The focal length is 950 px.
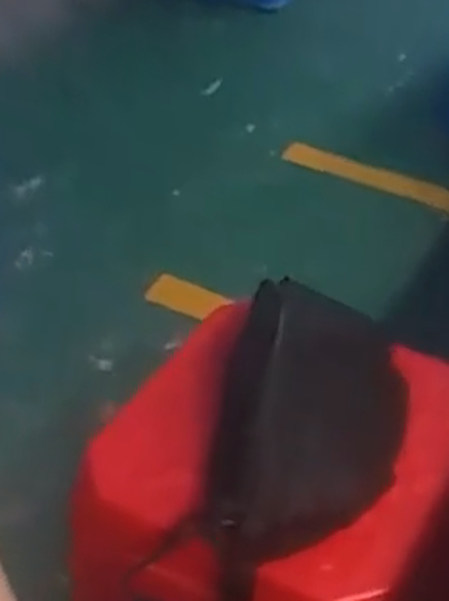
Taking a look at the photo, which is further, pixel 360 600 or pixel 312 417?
pixel 312 417

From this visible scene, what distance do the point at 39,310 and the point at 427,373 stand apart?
1.336m

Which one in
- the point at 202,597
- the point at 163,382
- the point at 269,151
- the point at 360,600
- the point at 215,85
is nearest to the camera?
the point at 360,600

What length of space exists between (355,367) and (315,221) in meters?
1.435

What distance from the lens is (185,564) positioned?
71.4 centimetres

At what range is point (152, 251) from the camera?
2.343 meters

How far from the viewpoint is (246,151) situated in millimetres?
2322

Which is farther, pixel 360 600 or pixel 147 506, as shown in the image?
pixel 147 506

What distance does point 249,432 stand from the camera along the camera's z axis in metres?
0.748

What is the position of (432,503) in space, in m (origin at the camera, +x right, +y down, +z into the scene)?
(0.167, 0.162, 0.744)

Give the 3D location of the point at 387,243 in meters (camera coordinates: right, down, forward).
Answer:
(0.362, -0.127, 2.130)

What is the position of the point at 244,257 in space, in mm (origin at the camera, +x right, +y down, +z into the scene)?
(49, -100, 2276)

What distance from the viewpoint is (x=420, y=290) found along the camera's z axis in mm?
2116

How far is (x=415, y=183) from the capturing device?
2.058m

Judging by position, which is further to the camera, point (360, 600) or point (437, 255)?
point (437, 255)

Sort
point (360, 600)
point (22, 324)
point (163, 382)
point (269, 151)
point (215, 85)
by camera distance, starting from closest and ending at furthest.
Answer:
point (360, 600) → point (163, 382) → point (22, 324) → point (269, 151) → point (215, 85)

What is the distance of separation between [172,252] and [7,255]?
0.472 meters

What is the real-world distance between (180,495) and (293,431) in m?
0.100

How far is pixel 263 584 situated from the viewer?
684 millimetres

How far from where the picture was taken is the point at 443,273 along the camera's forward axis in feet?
6.823

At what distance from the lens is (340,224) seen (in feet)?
7.062

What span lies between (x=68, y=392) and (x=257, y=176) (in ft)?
2.771

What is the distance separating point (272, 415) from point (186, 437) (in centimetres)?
7.9
